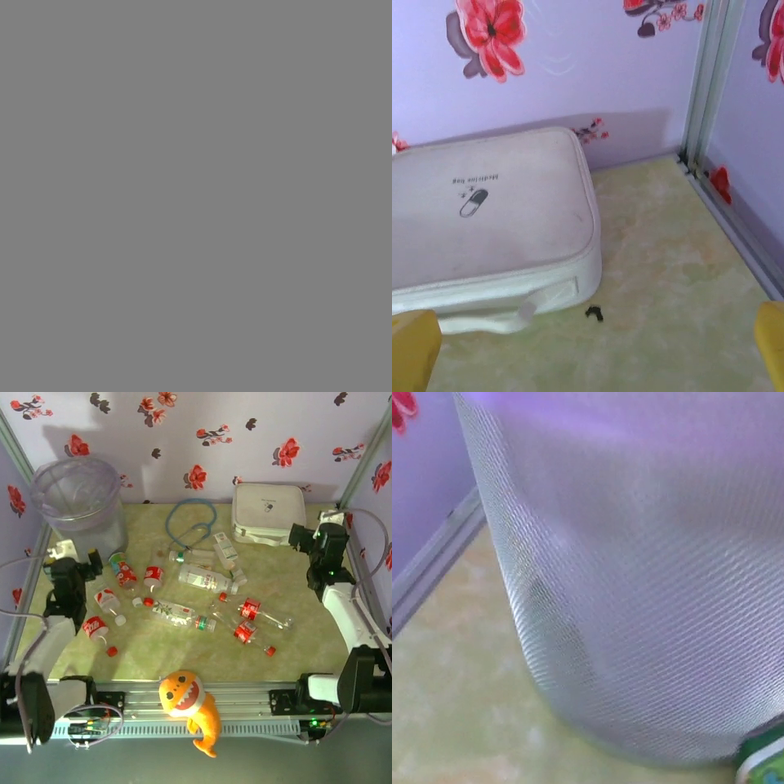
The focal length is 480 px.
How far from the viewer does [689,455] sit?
0.390ft

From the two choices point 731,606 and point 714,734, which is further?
point 714,734

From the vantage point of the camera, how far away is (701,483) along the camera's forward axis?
0.407 feet

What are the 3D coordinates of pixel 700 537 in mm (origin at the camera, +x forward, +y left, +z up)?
(139, -33, 15)

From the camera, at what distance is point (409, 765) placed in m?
0.292

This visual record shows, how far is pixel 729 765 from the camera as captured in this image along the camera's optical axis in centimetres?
28.4

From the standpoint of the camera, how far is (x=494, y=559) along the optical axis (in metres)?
0.418

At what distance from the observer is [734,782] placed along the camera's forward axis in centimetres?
28.4

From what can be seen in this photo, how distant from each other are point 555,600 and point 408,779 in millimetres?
171

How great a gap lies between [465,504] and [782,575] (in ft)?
1.424

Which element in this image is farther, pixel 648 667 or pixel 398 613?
pixel 398 613

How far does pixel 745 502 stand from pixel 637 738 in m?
0.173

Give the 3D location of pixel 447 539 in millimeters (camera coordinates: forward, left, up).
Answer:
(479, 142, 49)

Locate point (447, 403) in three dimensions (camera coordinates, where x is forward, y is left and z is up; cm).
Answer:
(47.3, 14.3, 18.8)

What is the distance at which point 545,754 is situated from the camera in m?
0.295

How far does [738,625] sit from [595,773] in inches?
6.26

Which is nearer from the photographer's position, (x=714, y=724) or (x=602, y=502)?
(x=602, y=502)

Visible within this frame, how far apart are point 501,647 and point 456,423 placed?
269 mm

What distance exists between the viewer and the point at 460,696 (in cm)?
32.4

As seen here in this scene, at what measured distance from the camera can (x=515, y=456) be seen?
0.146m

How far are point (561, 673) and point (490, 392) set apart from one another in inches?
5.98

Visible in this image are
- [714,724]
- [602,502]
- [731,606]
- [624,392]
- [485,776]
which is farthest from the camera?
[485,776]

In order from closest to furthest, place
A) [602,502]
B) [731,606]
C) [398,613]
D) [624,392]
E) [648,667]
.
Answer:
[624,392] < [602,502] < [731,606] < [648,667] < [398,613]
